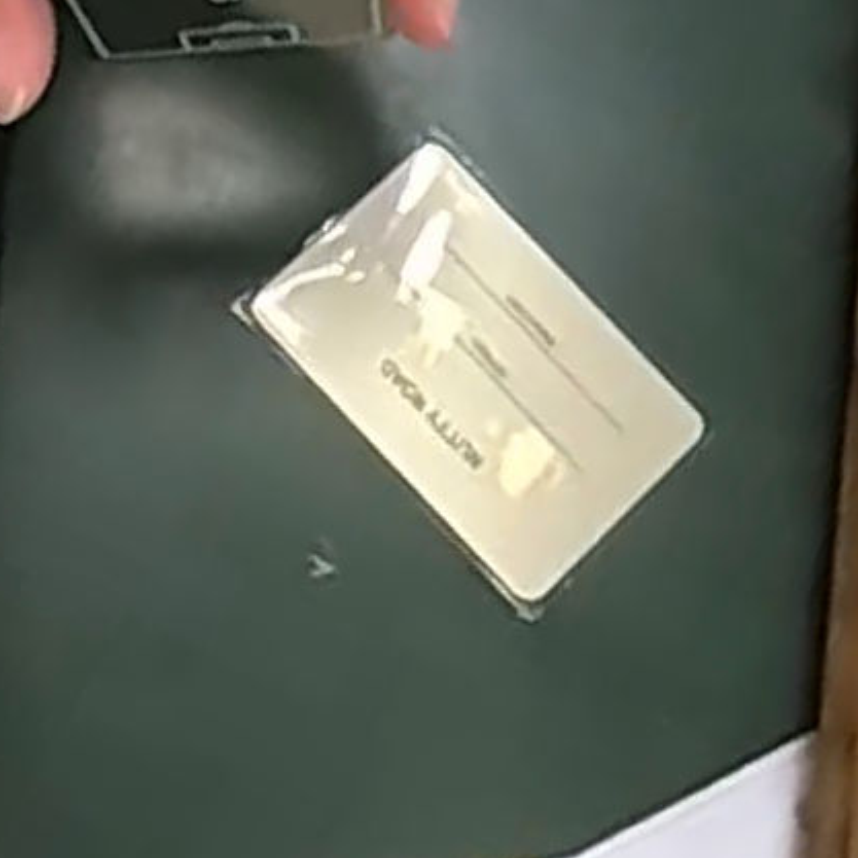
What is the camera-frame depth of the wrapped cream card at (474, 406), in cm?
33.8
